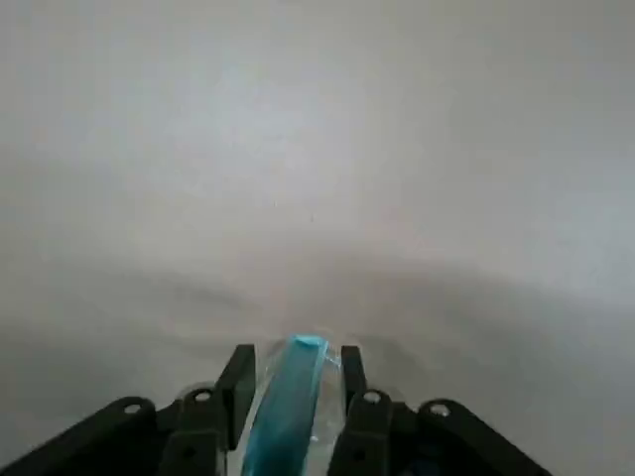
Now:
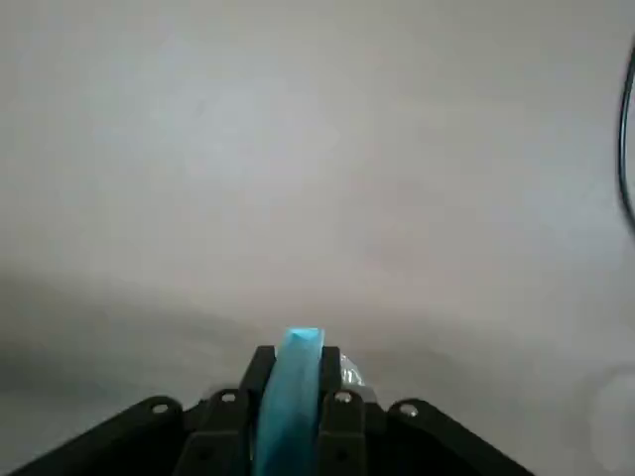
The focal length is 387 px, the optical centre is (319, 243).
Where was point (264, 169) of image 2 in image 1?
[230, 273]
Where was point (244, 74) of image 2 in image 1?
[205, 141]
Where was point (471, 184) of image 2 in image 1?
[523, 313]
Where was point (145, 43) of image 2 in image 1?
[73, 92]
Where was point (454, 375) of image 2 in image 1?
out of view
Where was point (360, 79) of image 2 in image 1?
[369, 154]
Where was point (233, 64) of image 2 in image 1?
[191, 126]
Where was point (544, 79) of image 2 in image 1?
out of view
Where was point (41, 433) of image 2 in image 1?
out of view
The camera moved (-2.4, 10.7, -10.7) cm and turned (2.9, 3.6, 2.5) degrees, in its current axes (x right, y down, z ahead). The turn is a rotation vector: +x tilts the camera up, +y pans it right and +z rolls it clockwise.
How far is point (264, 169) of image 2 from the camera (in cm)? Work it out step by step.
In image 1: (230, 273)
Lens distortion: small
Corrected for the turn = (230, 273) rotated by (-2.9, -3.6, -2.5) degrees = (205, 298)
Disparity in y = 298 - 169 = 129 px
Pixels from centre = 298 - 243 = 55 px
Depth = (focal length * move down - pixels from centre * move ahead) / disparity = (387 * 10.7 - 55 * (-10.7)) / 129 = (4140.9 - (-588.5)) / 129 = 4729.4 / 129 = 36.7 cm
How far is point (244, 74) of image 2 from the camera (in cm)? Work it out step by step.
In image 1: (205, 141)
Lens distortion: small
Corrected for the turn = (205, 141) rotated by (-2.9, -3.6, -2.5) degrees = (176, 165)
Disparity in y = 165 - 74 = 91 px
Pixels from centre = 165 - 243 = -78 px
Depth = (focal length * move down - pixels from centre * move ahead) / disparity = (387 * 10.7 - (-78) * (-10.7)) / 91 = (4140.9 - 834.6) / 91 = 3306.3 / 91 = 36.3 cm
